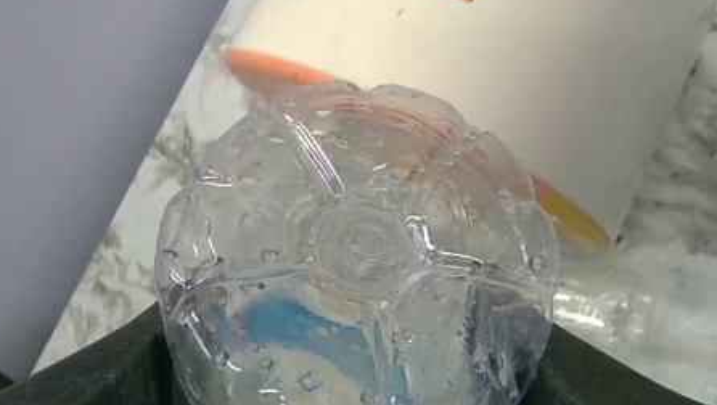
Query: how far away is the surface at (616,270) from the camera in this shot
Use millimetres. Leave out the unit.
Result: 455
Query: Which of the surface at (348,204) or the surface at (647,232) is the shorter distance from the camera?
Result: surface at (348,204)
Query: Is it the surface at (217,68) or the surface at (217,192) that's farther from the camera?
Result: surface at (217,68)
Query: How far into the scene is the surface at (71,124), counting from the camera (millimetres)? Leave out the unit.
Result: 779
Query: Along the viewing direction, how far away is the surface at (574,12) (millimetres)? Leave out the unit.
Result: 293
Query: From the surface at (647,232), how far is the surface at (217,192) (millimetres)? Leave out the unit.
Result: 401
Query: The surface at (71,124) to the surface at (616,270), how far (millimetres)? Leave out the unit.
Result: 601
